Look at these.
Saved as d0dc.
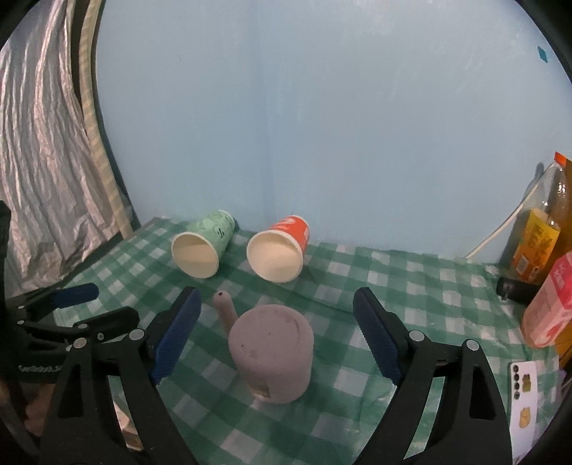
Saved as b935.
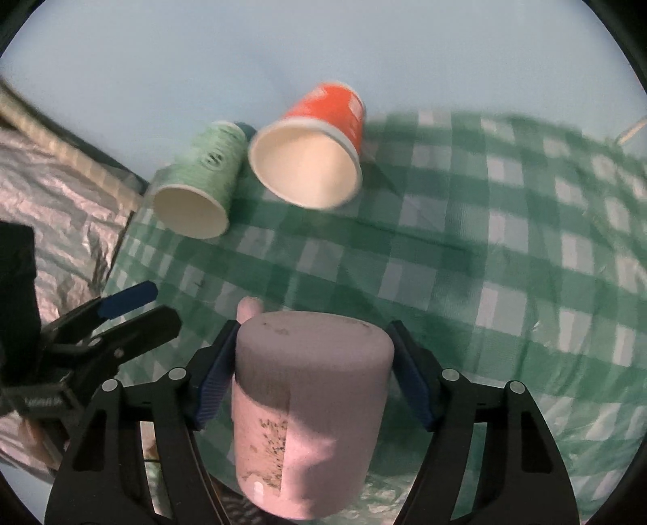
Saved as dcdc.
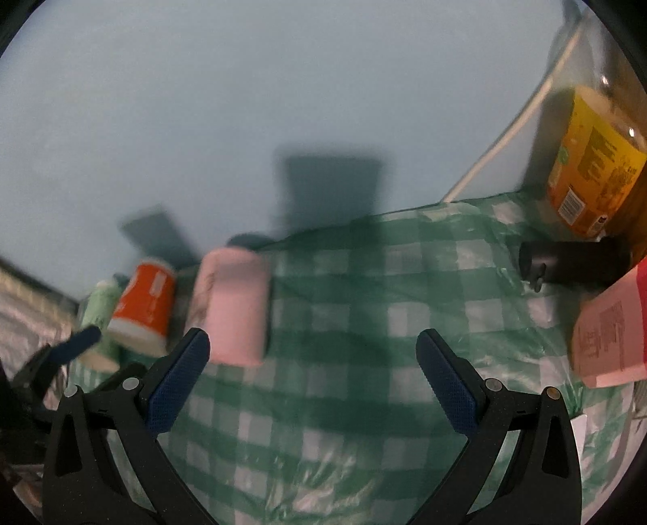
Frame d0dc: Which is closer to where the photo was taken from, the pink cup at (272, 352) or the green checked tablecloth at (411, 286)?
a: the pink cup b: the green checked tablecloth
a: the pink cup

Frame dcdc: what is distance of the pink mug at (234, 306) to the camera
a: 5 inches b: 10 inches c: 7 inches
c: 7 inches

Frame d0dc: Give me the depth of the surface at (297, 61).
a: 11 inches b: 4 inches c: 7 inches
a: 11 inches

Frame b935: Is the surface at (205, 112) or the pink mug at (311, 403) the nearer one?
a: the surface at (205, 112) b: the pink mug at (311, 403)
b: the pink mug at (311, 403)

